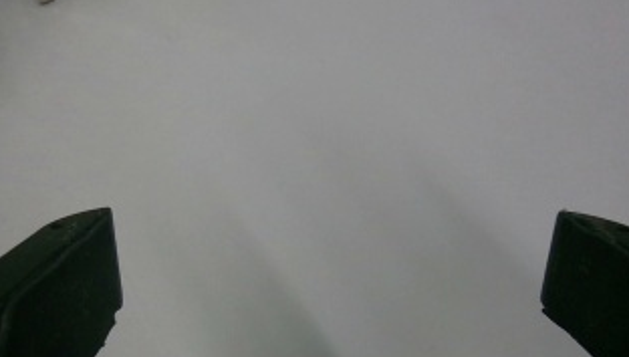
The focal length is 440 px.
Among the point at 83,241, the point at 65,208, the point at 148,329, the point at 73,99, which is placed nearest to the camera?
the point at 83,241

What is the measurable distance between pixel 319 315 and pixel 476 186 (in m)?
0.092

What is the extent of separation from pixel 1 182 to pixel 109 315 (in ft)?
0.547

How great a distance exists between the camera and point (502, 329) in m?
0.169

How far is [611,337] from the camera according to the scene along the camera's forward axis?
0.076m

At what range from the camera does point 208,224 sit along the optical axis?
0.191 metres

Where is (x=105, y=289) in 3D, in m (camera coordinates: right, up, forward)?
(-0.039, -0.021, 0.079)

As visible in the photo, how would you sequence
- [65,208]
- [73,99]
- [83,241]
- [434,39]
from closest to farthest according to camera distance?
1. [83,241]
2. [65,208]
3. [73,99]
4. [434,39]

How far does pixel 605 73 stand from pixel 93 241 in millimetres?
259

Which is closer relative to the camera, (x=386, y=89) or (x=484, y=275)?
(x=484, y=275)

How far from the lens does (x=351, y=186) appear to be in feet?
0.661

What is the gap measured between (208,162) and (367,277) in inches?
3.60

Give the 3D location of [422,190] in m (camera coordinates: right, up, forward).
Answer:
(0.049, -0.006, 0.201)

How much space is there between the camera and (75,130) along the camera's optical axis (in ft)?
0.714

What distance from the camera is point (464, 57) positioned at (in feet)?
0.798

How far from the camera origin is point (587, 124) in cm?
22.0

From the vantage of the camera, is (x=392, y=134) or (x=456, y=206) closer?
(x=456, y=206)

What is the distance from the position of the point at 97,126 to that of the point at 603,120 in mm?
252

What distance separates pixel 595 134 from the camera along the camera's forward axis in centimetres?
21.7

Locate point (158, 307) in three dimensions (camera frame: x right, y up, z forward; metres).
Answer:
(-0.063, -0.052, 0.172)

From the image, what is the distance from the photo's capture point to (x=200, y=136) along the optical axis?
0.216m

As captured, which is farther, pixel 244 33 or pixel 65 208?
pixel 244 33
